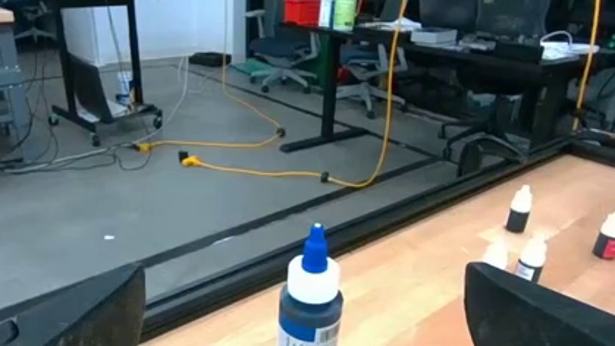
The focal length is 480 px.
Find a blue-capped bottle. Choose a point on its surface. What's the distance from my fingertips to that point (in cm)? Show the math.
Where the fingertips would meet: at (308, 287), depth ≈ 11.0 cm
Blue-capped bottle: at (310, 299), depth ≈ 24.4 cm
Forward = object depth − fingertip depth = 24.4 − 11.0 = 13.4 cm
Right of the fingertips ≈ 1.4 cm
Down from the fingertips ≈ 3.0 cm
Total distance = √(forward² + right² + down²) = √(13.4² + 1.4² + 3.0²) = 13.8 cm
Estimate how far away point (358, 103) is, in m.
3.780
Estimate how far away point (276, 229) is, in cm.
207.9
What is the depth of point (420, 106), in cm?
358.2
